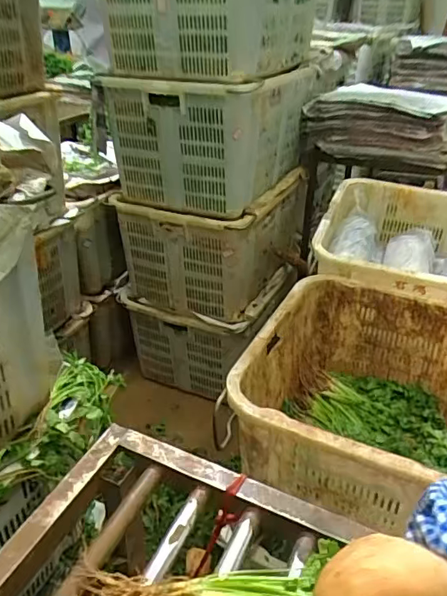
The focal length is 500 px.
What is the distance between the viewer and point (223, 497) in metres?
0.519

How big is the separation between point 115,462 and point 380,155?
1427mm

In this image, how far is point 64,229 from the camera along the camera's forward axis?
1.446 meters

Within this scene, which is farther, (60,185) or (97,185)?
(97,185)

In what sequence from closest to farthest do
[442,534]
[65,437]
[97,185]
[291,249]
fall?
[442,534] → [65,437] → [97,185] → [291,249]

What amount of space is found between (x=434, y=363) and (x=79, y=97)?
6.556ft

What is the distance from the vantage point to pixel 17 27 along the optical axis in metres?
1.162

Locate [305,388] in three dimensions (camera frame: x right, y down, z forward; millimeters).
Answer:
(190, 211, 1153)

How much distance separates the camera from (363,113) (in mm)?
1633

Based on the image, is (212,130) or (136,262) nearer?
(212,130)

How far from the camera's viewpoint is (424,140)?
1589 mm

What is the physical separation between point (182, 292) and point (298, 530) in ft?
3.703

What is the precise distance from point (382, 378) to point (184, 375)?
0.821 m

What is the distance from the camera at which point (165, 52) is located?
131.0cm

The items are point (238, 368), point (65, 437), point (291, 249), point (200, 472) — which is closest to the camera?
point (200, 472)

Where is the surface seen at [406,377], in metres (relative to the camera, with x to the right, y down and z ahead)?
(0.420, 0.182, 1.135)

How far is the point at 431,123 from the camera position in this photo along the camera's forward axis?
1611 millimetres

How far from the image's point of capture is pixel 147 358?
182.8 centimetres

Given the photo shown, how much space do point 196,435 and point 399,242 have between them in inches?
35.56

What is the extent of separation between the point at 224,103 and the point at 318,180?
3.676 feet

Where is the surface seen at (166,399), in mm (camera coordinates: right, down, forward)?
(-208, 369, 1811)

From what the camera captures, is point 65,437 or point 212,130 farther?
point 212,130

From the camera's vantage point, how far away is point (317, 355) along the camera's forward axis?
3.981 feet
